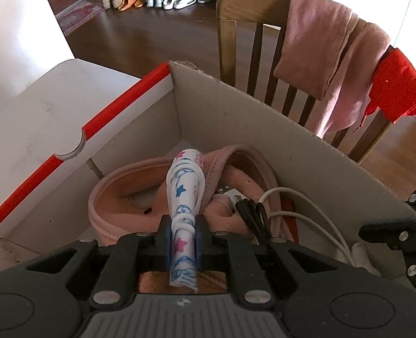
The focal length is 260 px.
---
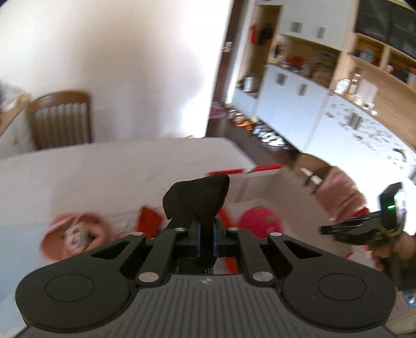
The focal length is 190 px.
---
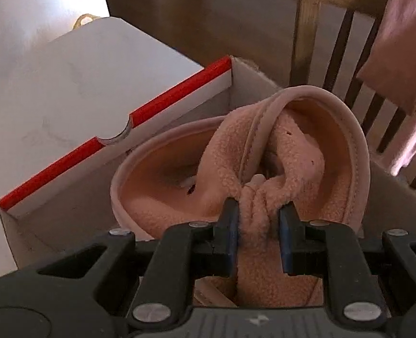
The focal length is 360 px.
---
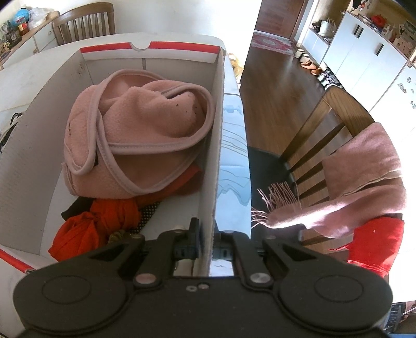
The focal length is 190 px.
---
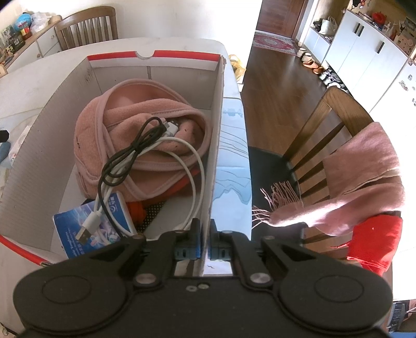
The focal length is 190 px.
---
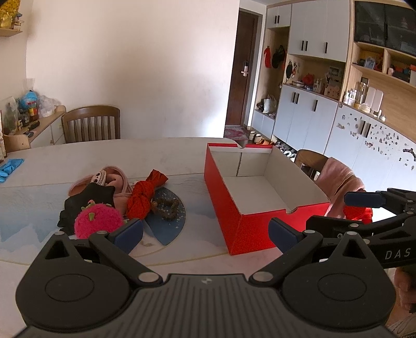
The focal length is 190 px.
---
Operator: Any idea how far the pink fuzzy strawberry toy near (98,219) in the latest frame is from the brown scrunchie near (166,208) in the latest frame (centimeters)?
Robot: 18.6 centimeters
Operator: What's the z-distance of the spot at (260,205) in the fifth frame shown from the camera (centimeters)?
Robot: 60.0 centimeters
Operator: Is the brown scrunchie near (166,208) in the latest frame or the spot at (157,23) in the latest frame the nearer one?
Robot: The brown scrunchie near (166,208) in the latest frame
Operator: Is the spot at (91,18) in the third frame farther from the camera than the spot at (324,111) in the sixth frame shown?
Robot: No
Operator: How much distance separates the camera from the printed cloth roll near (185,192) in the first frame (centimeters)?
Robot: 14.2 centimeters
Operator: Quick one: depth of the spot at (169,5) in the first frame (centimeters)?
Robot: 185.1 centimeters
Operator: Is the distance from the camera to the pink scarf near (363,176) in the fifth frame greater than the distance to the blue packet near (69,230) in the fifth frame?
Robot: Yes
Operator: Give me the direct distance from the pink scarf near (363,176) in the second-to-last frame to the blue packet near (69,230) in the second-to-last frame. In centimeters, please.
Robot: 53.1 centimeters
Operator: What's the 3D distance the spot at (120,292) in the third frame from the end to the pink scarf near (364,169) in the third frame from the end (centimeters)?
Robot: 49.2 centimeters
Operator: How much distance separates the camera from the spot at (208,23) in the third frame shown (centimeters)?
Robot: 166.1 centimeters
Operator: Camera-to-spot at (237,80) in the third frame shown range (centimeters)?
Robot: 27.2 centimeters
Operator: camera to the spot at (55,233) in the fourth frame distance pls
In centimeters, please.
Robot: 18.2 centimeters
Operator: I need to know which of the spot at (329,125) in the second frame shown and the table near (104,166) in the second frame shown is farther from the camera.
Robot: The spot at (329,125) in the second frame shown
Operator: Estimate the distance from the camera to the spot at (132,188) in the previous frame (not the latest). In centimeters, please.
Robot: 17.4 centimeters
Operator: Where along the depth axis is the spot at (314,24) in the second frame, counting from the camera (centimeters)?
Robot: 142.3 centimeters
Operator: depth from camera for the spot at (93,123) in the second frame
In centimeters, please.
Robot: 109.0 centimeters
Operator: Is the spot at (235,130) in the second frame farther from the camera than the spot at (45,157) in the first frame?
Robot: Yes
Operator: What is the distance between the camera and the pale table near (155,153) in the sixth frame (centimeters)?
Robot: 67.6 centimeters
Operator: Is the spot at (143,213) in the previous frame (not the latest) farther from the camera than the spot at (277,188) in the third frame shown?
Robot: Yes
